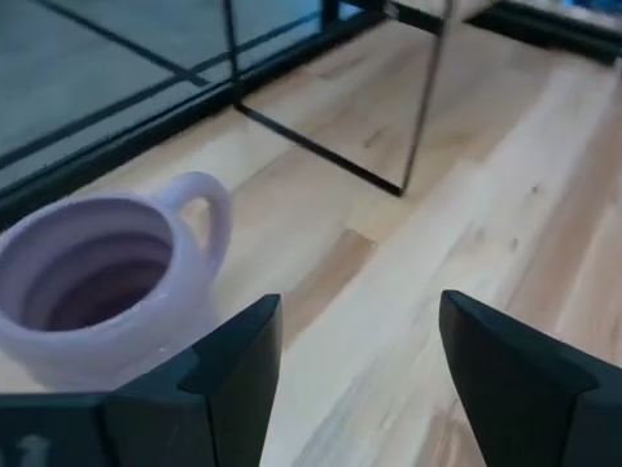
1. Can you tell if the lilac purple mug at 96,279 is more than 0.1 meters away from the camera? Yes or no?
yes
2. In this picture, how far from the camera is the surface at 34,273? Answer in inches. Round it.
8 inches
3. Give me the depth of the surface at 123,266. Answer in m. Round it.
0.22 meters
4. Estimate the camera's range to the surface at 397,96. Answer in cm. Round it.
47 centimeters
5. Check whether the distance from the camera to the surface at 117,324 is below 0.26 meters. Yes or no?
yes
